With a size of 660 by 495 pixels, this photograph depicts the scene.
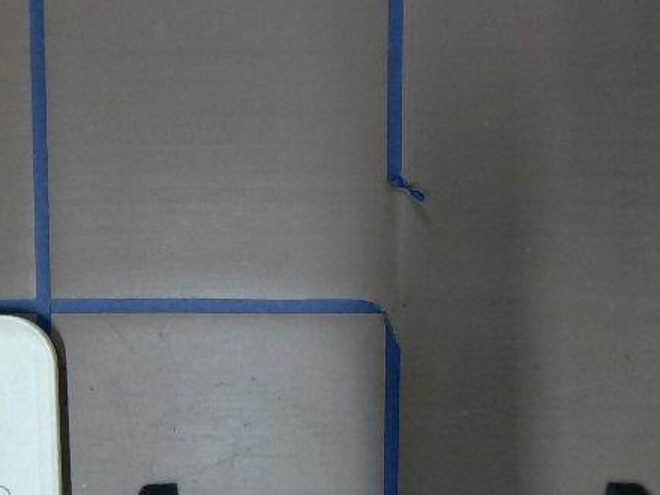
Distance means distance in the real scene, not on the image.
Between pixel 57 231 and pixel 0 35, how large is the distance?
137 mm

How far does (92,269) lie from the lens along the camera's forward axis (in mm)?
479

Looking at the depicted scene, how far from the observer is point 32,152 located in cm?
47.4

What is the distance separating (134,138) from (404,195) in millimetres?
187

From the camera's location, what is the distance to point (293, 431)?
48.2 cm

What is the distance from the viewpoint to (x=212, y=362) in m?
0.48

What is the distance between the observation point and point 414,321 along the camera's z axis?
0.47m

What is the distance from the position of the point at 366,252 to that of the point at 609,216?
0.17 meters

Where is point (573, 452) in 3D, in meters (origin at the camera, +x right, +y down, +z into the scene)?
(0.169, 0.142, 0.477)

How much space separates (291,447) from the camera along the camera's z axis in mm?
483

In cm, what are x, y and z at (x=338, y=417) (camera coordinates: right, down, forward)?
(0.6, 11.8, 48.0)

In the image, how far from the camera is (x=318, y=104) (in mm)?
467

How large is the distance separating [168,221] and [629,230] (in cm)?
31.3

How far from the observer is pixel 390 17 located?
1.513 feet

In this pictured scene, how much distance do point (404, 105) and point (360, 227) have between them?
0.09 m

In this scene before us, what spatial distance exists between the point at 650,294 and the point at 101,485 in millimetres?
401

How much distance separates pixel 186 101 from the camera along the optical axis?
0.47 m

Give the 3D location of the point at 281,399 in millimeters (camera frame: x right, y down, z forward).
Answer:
(-34, 105, 481)
